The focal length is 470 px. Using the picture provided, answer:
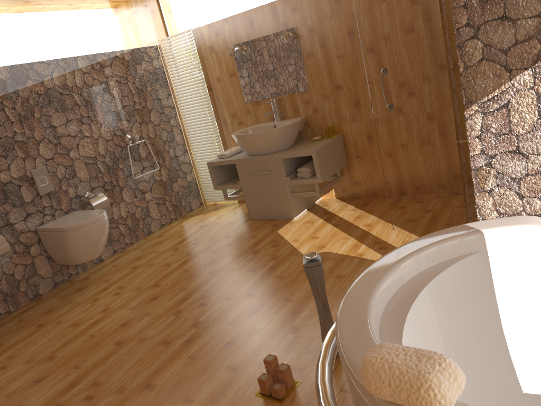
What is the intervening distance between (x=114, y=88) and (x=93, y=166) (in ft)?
2.51

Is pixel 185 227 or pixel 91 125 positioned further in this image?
pixel 185 227

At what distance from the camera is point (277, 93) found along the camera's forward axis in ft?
13.7

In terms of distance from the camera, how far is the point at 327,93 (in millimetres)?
3917

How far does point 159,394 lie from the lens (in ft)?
6.86

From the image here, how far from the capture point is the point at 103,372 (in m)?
2.37

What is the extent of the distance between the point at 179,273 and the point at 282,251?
770 mm

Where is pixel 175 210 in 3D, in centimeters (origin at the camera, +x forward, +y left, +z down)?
(479, 97, 8)

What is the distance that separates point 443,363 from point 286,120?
11.5ft

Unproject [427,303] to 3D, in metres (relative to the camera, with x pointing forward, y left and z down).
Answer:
(1.27, -0.43, 0.27)

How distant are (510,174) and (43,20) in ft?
11.6

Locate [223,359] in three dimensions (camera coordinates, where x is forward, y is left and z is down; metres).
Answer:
(2.24, 0.23, 0.74)

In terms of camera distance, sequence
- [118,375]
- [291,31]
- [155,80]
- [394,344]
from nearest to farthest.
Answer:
[394,344]
[118,375]
[291,31]
[155,80]

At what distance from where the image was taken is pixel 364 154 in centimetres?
394

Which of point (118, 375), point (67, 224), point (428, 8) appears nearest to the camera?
point (118, 375)

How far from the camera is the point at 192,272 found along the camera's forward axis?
3364 mm

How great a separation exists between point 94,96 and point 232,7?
1.48 metres

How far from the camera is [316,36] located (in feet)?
12.4

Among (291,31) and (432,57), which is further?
(291,31)

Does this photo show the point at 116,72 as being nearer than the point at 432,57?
No

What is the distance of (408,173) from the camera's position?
3111 mm

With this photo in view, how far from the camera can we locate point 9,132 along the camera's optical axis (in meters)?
3.47

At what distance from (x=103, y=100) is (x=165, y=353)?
2586 millimetres
